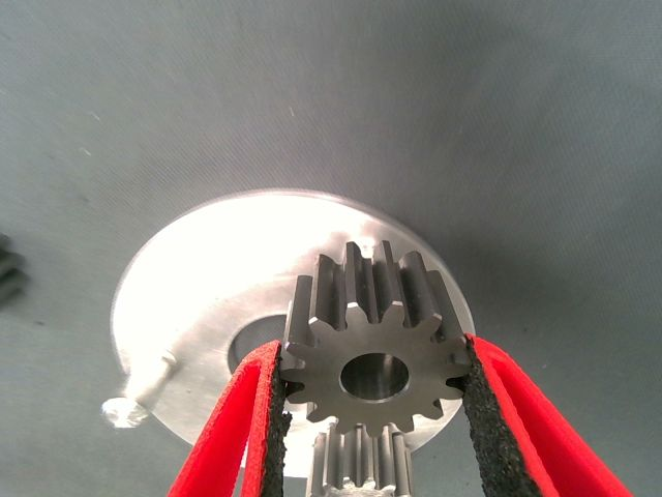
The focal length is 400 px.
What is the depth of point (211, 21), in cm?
10.7
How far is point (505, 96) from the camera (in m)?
0.112
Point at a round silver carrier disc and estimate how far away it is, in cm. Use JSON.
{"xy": [205, 292], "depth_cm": 13.7}
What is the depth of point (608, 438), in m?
0.175
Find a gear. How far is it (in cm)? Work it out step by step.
Position in the image: (391, 377)
Edges: (374, 250), (374, 435)
Size in the image = 435 - 250 = 185 px
Physical size ~ 4.6 cm
Distance = focal length * physical size / size in the image = 400 * 4.6 / 185 = 9.9 cm
